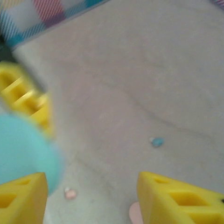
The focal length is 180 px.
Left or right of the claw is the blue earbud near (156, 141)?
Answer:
Right
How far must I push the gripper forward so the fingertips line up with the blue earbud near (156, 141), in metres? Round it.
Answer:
Approximately 0.24 metres
